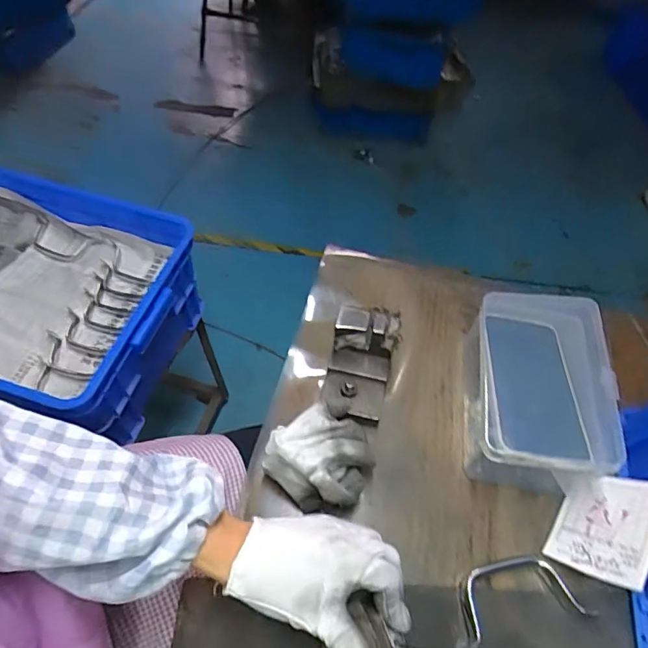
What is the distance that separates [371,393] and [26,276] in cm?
64.6

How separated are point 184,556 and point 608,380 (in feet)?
1.268

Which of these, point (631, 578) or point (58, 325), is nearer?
point (631, 578)

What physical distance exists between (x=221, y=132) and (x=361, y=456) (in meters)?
1.928

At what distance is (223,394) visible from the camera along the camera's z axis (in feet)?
4.333

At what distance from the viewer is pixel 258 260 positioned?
1712 millimetres

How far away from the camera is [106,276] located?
807 mm

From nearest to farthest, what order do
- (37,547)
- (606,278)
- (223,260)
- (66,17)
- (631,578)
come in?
(37,547) → (631,578) → (223,260) → (606,278) → (66,17)

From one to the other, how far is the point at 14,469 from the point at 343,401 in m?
0.251

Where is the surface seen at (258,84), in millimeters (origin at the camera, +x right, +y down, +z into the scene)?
(-362, -1316, 2648)

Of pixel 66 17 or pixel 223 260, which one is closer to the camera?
pixel 223 260

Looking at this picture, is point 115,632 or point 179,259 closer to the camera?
point 115,632

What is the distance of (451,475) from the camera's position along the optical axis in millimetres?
463

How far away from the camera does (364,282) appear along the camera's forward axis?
1.968 feet

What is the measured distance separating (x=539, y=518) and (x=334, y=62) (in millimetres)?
2015

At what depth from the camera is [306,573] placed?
32.5cm

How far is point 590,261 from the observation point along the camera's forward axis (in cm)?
205.6

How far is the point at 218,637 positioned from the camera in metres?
0.384

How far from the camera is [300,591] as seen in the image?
32.2 centimetres

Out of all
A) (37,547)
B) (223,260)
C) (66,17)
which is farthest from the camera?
(66,17)

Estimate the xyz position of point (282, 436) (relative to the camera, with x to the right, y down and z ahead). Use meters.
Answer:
(-0.035, 0.096, 0.415)

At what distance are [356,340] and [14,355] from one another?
21.82 inches

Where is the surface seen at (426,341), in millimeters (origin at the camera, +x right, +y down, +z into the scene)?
(118, 21, 554)
